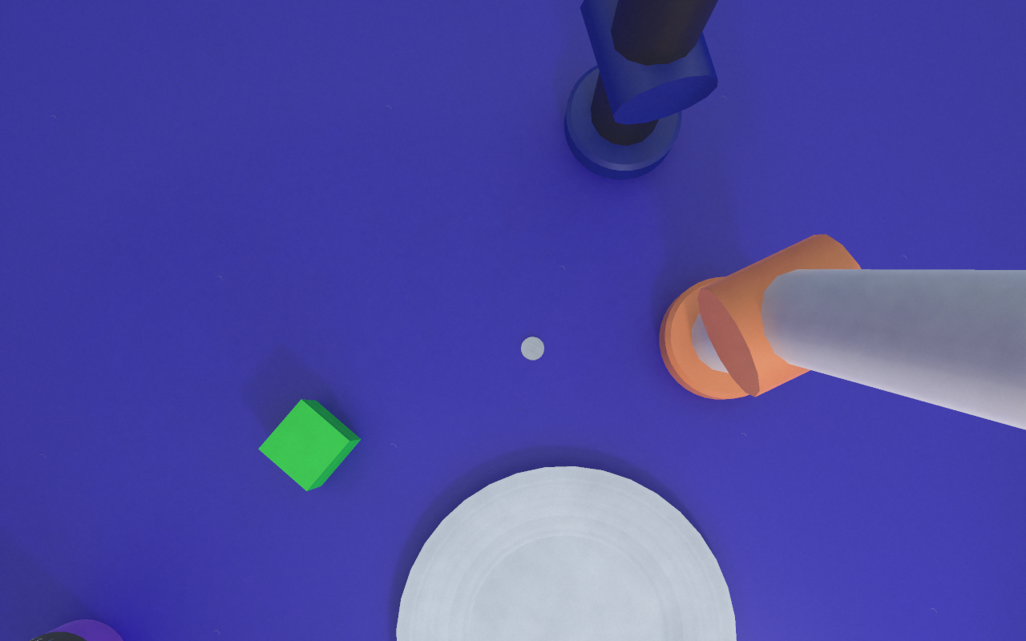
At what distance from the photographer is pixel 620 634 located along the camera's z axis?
2.248ft

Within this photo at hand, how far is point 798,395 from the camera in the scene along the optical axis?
2.331ft

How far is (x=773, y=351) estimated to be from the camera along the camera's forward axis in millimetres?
499

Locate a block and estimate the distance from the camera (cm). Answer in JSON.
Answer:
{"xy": [309, 444], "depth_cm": 65.7}

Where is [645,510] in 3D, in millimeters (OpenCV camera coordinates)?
(107, 153, 685)

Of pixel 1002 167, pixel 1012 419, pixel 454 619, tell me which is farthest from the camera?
pixel 1002 167

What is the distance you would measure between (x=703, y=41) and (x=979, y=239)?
339 millimetres

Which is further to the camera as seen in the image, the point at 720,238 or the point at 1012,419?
the point at 720,238

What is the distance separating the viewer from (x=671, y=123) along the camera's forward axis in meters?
0.701

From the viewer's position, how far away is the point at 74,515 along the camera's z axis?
701mm

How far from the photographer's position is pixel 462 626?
68.4 centimetres

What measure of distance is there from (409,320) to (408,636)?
0.834 ft

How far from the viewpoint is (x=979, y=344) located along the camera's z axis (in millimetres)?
295

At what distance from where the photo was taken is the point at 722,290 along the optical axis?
1.693ft

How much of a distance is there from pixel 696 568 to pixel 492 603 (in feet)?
0.544

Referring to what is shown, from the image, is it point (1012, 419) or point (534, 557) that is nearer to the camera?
point (1012, 419)

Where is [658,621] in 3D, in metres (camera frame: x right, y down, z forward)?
(0.117, 0.242, 0.686)

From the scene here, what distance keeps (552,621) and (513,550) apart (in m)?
0.064
